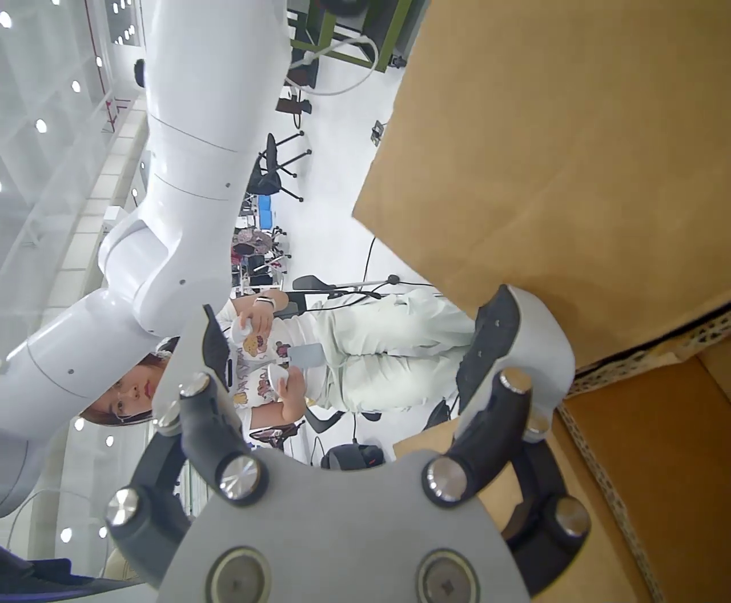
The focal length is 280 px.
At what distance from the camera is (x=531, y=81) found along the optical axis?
88 millimetres

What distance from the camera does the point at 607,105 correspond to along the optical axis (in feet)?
0.244

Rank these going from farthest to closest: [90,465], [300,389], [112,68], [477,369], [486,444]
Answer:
[112,68]
[90,465]
[300,389]
[477,369]
[486,444]

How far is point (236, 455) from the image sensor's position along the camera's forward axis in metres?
0.063

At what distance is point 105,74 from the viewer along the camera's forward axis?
14.717 ft

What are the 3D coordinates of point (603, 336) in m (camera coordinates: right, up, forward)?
(0.093, -0.018, 0.095)

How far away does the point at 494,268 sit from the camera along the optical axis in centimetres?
12.1

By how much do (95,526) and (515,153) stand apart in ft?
18.486

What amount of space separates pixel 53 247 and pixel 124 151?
216.7 cm

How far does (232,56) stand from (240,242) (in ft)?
11.501

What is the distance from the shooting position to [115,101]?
15.710 feet

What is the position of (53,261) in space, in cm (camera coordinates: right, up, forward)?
(-444.9, 41.2, 375.4)

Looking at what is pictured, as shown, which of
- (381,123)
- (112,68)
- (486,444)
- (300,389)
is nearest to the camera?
(486,444)

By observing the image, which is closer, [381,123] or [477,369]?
[477,369]

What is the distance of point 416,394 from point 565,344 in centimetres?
69.2

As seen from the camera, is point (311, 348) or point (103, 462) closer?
point (311, 348)

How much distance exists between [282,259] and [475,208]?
3.780 metres

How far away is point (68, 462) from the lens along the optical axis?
3257 millimetres

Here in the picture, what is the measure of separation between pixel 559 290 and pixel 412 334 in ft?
2.088

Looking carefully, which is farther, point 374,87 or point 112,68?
point 112,68

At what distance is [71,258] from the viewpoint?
395.7 cm

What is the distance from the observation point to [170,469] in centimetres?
7.0

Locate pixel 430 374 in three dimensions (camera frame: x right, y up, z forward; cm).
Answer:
(19.5, -22.4, 70.7)
